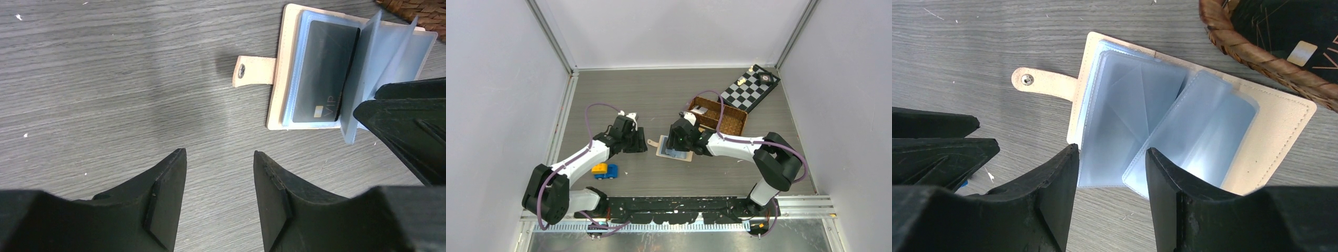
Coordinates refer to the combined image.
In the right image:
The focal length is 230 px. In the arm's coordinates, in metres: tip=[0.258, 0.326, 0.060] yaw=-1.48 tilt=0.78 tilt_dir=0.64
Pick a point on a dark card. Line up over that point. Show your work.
Dark card: at (1291, 31)
Where the gripper would land: (1112, 152)
Offset right in the picture ≈ 0.091 m
Offset up in the picture ≈ 0.073 m
Picture right, in the arm's axes = (cos(yaw), sin(yaw)) = (cos(-1.48), sin(-1.48)) = (0.091, -0.996)
Picture up, in the arm's axes = (-sin(yaw), cos(yaw)) = (0.996, 0.091)
Move = offset right × picture right + offset up × picture up = 0.091 × (0.091, -0.996) + 0.073 × (0.996, 0.091) = (0.081, -0.084) m
Target = tip + move = (0.258, 0.326) + (0.081, -0.084) = (0.339, 0.242) m
Length of the move = √(0.081² + (-0.084)²) = 0.117 m
Lined up to begin with (within 0.02 m)? 0.117 ≥ 0.02, so no
